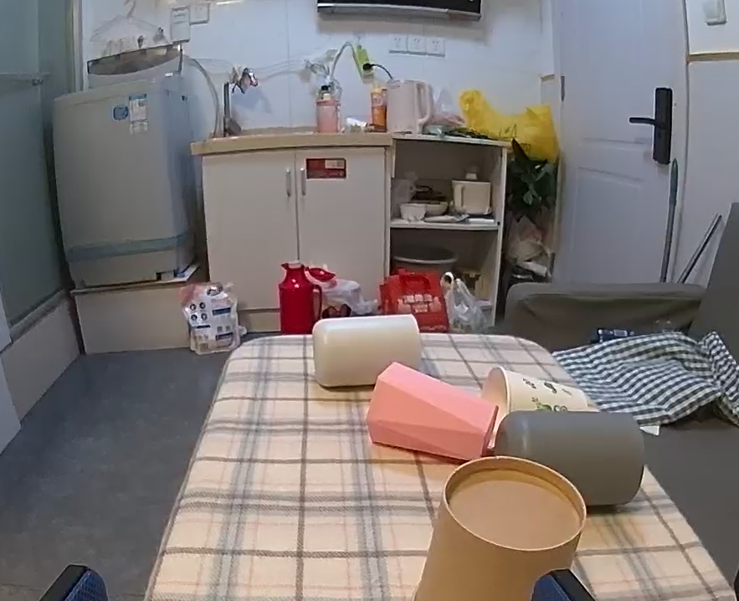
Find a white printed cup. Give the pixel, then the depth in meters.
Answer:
(538, 392), 0.398 meters

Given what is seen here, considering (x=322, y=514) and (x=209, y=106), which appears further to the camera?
(x=209, y=106)

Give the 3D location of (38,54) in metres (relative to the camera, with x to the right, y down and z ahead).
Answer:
(-1.213, -1.057, 1.550)

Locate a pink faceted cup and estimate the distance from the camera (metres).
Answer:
(433, 411), 0.387 metres

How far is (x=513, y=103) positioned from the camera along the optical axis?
7.489ft

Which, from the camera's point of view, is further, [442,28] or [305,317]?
[442,28]

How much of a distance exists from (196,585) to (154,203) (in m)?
1.745

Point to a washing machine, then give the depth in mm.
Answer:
[124, 187], 1731 mm

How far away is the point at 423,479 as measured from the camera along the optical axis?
37.6 cm

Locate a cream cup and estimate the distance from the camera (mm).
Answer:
(366, 351), 493 mm

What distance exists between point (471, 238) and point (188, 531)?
6.781 ft

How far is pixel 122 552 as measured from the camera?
34.99 inches

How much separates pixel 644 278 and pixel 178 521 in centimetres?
166.9

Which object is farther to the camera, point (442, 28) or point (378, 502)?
point (442, 28)

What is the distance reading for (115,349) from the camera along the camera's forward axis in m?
1.900

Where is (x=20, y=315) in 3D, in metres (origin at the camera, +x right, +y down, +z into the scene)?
(-1.171, -0.013, 1.468)

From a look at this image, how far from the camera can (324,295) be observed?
1764 millimetres

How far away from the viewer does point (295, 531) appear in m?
0.314

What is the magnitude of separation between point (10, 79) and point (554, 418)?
74.92 inches

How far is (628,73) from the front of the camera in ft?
5.175

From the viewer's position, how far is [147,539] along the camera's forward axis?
3.067ft

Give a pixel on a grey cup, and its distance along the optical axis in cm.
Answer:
[576,451], 32.3 cm

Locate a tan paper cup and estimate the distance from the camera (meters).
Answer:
[496, 564], 0.199 meters
